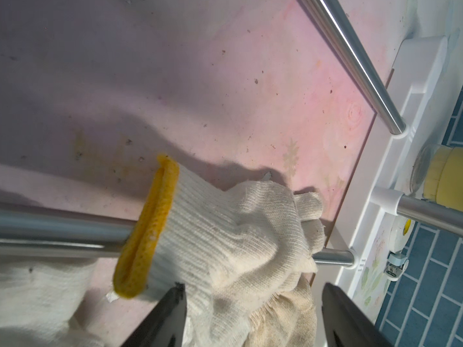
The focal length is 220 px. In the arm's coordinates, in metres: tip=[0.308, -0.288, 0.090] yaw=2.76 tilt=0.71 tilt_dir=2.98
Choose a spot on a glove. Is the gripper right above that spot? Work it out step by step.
Glove: pixel (235, 242)
Going straight down, the gripper lands at: (219, 253)
Offset right in the picture ≈ 0.011 m
Offset up in the picture ≈ 0.000 m
Picture right, in the arm's axes = (cos(yaw), sin(yaw)) = (cos(2.76), sin(2.76)) = (-0.928, 0.372)
Picture up, in the arm's axes = (-sin(yaw), cos(yaw)) = (-0.372, -0.928)
Move = offset right × picture right + offset up × picture up = 0.011 × (-0.928, 0.372) + 0.000 × (-0.372, -0.928) = (-0.010, 0.004) m
Target = tip + move = (0.308, -0.288) + (-0.010, 0.004) = (0.298, -0.284) m
Length of the move = √((-0.010)² + 0.004²) = 0.011 m
Lined up (within 0.02 m)? 0.011 < 0.02, so yes
